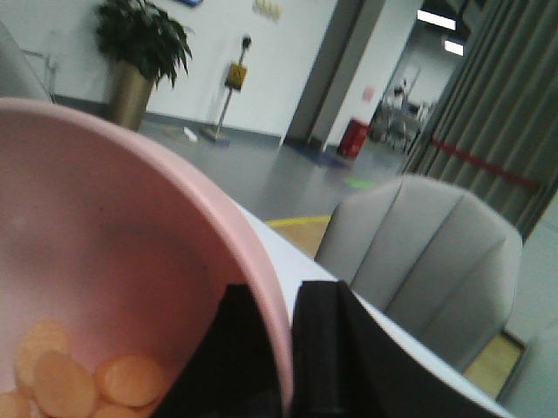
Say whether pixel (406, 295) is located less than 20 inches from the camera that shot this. no
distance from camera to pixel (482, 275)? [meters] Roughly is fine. 1.01 meters
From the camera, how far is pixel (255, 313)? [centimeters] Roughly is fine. 10 centimeters
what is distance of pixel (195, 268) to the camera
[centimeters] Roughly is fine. 14 centimeters
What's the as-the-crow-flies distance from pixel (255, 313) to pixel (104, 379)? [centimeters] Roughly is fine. 8 centimeters
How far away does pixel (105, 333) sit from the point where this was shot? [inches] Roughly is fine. 6 inches
